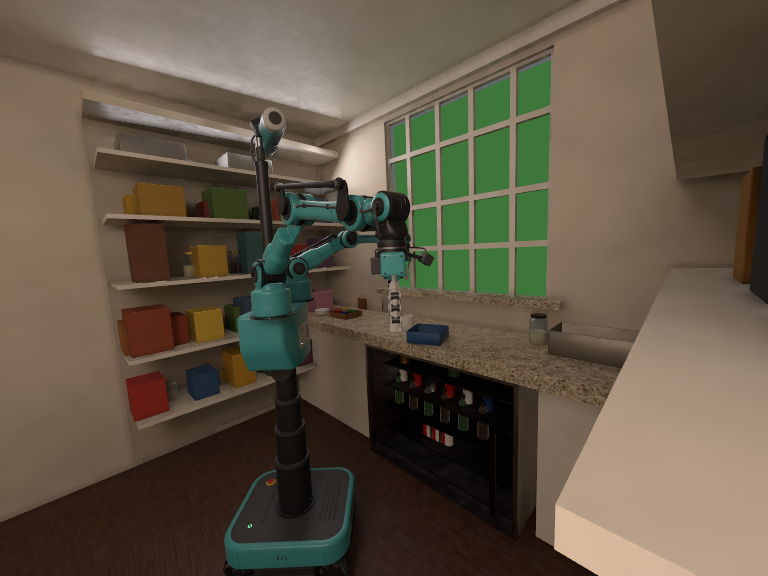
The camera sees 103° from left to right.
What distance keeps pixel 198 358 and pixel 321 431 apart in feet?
3.759

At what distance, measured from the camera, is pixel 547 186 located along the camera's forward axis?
5.552 ft

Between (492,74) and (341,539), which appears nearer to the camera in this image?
(341,539)

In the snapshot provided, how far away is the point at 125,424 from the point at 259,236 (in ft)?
5.290

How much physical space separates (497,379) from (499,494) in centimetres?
79.3

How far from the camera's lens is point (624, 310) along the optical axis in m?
1.496

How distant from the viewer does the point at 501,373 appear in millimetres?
1370

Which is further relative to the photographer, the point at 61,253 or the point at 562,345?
the point at 61,253

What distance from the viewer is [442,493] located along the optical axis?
1.737 metres

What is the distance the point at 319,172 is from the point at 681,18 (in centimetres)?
307.9

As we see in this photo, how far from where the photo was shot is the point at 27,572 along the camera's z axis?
1451 mm

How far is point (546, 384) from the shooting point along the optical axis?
4.064ft

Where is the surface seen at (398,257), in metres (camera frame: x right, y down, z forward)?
(0.030, -0.062, 0.617)

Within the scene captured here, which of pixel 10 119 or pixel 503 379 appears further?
pixel 10 119

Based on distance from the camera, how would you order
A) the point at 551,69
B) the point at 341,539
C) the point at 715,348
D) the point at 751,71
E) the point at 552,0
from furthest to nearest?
the point at 551,69
the point at 552,0
the point at 341,539
the point at 751,71
the point at 715,348

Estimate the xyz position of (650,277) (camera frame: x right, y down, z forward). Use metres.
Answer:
(1.244, -0.049, 1.414)

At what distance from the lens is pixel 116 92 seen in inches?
78.49

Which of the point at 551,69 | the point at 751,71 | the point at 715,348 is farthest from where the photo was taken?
the point at 551,69

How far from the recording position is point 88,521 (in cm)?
172.3

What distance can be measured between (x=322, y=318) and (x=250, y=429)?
1.135 meters

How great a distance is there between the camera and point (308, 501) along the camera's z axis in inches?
57.82

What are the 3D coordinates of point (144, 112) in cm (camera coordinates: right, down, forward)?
(-145.3, -106.5, 183.8)

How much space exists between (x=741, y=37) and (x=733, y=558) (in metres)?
0.585
